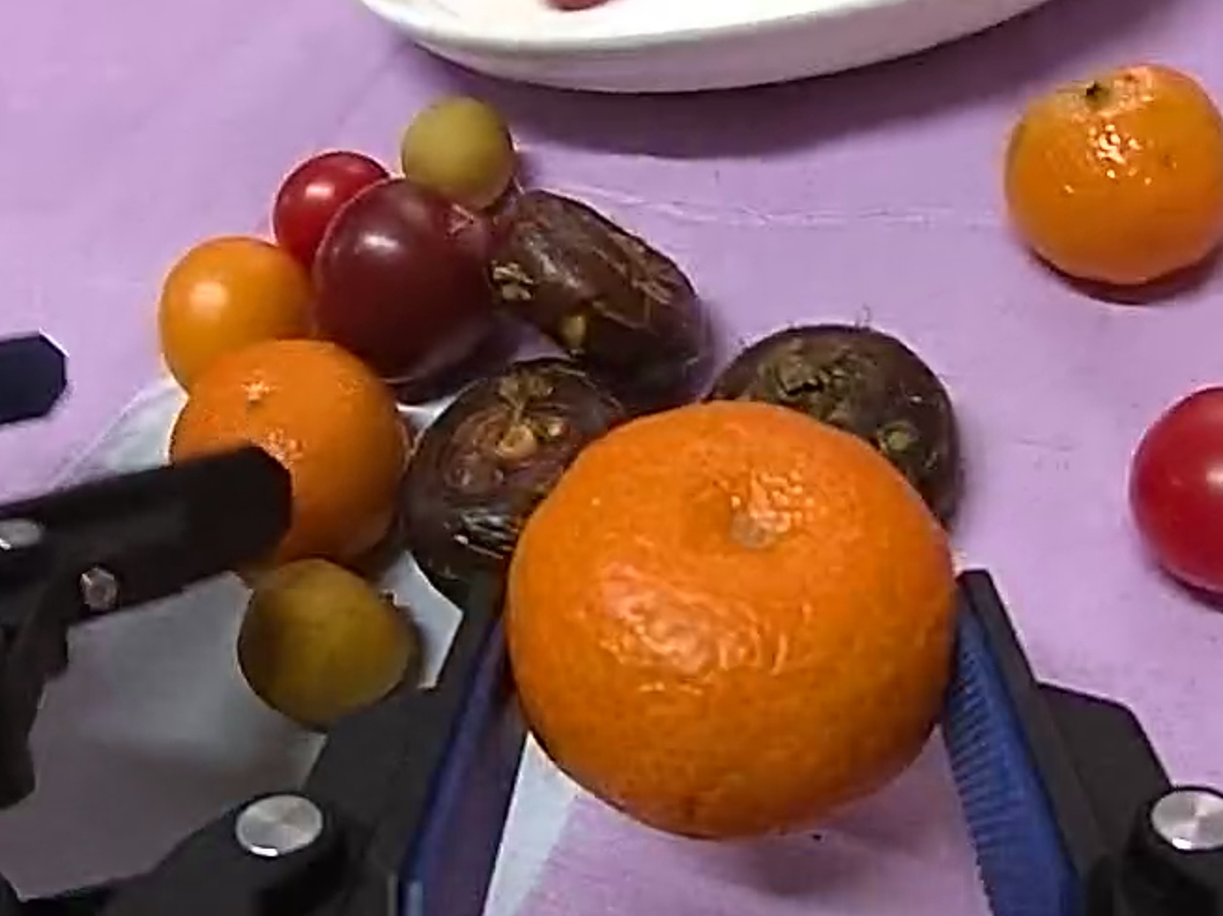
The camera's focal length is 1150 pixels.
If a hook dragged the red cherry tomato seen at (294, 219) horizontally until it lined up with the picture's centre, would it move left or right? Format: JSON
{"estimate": "right"}
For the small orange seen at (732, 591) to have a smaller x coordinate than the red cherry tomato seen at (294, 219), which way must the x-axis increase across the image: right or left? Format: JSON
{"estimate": "left"}
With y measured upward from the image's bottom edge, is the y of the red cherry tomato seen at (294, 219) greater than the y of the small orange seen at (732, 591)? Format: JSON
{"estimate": "yes"}
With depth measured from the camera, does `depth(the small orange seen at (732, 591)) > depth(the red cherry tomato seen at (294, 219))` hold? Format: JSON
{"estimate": "no"}
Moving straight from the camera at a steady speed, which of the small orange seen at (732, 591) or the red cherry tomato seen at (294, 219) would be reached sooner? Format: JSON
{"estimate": "the small orange"}
